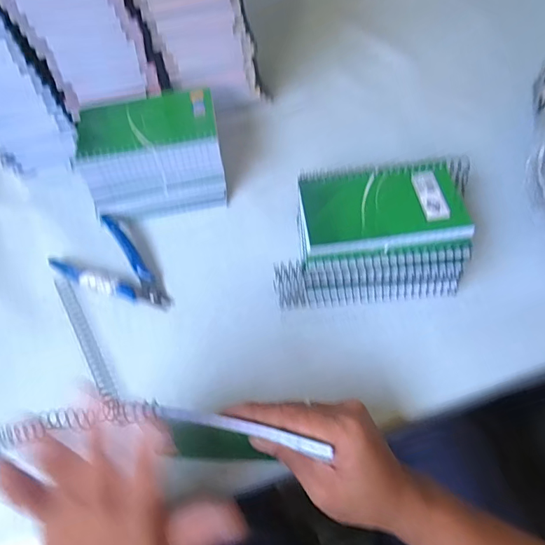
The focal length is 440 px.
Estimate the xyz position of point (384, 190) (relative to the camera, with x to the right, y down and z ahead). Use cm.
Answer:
(9.6, -7.1, 37.6)

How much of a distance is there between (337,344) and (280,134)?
266mm

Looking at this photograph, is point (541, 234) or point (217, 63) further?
point (217, 63)

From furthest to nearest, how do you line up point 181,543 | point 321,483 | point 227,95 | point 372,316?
point 227,95 → point 372,316 → point 321,483 → point 181,543

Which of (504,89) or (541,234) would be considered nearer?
(541,234)

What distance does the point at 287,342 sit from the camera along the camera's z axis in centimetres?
37.4

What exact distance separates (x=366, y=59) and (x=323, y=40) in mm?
79

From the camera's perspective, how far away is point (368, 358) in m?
0.360

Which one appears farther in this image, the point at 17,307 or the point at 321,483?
the point at 17,307

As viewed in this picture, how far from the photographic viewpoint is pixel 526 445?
82.7 centimetres

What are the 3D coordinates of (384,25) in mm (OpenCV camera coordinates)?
(152, -334, 593)

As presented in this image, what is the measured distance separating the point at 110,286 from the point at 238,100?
0.810 feet

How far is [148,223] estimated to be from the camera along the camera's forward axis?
0.447 metres

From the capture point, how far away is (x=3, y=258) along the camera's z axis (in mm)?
436

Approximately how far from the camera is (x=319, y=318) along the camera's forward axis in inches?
15.01

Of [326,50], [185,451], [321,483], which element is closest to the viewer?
[321,483]

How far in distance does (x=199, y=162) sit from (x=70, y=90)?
14.5 cm

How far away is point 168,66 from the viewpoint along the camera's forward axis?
0.441 metres

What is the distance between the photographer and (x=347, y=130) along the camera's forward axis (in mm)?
514

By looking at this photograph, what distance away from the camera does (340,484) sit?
10.53 inches

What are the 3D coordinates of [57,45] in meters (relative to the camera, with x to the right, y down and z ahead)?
(-0.192, -0.202, 0.391)

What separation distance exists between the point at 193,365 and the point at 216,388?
29 mm

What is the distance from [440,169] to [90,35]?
13.06 inches
